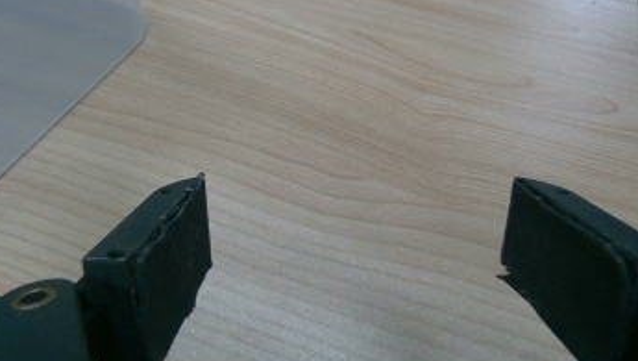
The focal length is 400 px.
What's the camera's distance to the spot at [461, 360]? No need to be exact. Approximately 13 centimetres
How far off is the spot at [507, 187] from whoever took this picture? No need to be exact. Approximately 17 centimetres
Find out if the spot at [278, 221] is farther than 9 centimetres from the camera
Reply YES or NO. YES
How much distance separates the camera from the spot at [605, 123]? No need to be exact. Approximately 19 centimetres
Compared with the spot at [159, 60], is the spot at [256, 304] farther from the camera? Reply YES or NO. NO
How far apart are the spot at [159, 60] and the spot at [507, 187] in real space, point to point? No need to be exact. Approximately 18 centimetres
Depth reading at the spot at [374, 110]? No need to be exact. Approximately 19 centimetres
